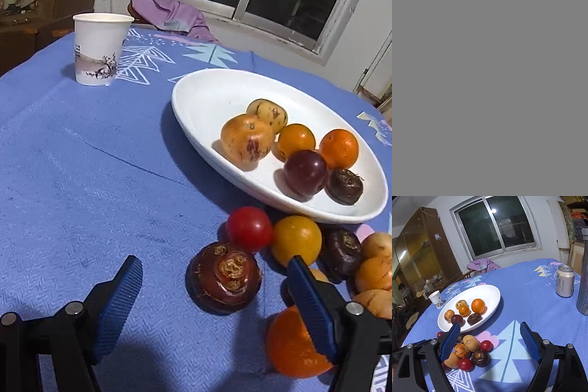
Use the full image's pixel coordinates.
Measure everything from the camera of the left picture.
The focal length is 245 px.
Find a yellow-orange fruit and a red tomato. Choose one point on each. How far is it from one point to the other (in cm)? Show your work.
Yellow-orange fruit: at (296, 239), depth: about 14.7 cm
Red tomato: at (249, 229), depth: about 14.8 cm
Offset across the image: about 3.1 cm
Depth offset = 14.8 - 14.7 = 0.1 cm
Total distance = sqrt(offset across the image^2 + depth offset^2) = sqrt(3.1^2 + 0.1^2) = 3.1 cm
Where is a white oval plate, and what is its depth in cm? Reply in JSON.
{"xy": [214, 95], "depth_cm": 27.7}
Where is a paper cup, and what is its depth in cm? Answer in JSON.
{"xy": [102, 49], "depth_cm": 21.2}
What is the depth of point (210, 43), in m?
0.48
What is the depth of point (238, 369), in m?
0.11
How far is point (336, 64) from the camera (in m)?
1.21
